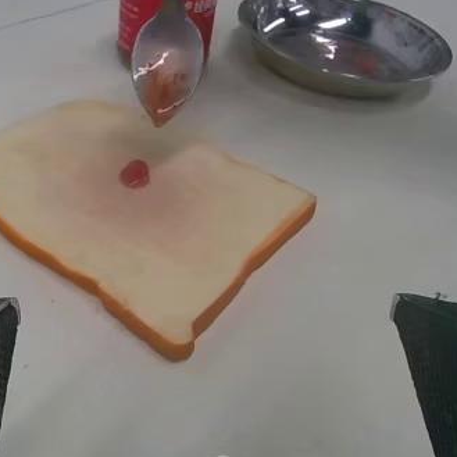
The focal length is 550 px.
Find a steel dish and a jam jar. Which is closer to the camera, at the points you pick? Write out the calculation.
Steel dish: at (343, 42), depth: about 38.6 cm
Jam jar: at (200, 10), depth: about 30.8 cm
Comparison: 30.8 < 38.6
Closer: jam jar
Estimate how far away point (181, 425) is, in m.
0.173
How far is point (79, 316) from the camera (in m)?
0.199
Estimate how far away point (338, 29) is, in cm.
39.6
